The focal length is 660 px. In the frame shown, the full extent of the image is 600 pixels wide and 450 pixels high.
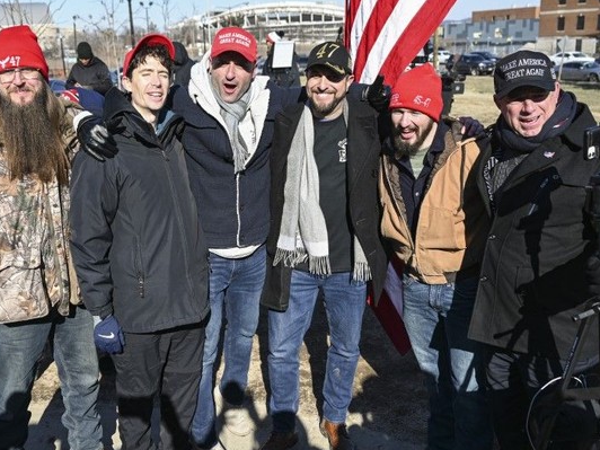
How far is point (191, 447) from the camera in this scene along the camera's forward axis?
343cm

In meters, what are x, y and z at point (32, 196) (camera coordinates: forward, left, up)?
(2.88, 1.17, 0.12)

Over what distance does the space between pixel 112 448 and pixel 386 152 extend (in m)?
2.19

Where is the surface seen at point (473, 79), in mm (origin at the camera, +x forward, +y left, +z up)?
(35571, -9238, 7749)

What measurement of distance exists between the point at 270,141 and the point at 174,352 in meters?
1.17

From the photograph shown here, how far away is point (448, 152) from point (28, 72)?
187 cm

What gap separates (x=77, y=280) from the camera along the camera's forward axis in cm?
296

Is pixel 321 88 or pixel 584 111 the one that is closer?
pixel 584 111

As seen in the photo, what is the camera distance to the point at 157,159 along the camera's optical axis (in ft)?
9.39

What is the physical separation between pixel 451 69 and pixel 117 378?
3.33 m

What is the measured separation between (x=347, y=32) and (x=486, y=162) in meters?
1.97

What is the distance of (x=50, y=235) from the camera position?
293 cm

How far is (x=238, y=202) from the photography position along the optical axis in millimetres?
3313

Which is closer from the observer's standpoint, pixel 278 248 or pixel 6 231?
pixel 6 231

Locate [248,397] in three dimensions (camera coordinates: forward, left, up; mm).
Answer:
(4150, 327, -1099)

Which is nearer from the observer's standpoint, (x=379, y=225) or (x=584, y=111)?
(x=584, y=111)

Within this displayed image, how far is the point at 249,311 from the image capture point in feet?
11.6

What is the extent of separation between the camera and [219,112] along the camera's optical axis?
3.22m

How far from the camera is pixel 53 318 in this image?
307 centimetres

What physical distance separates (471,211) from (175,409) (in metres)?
1.69

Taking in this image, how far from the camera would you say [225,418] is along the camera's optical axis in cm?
390
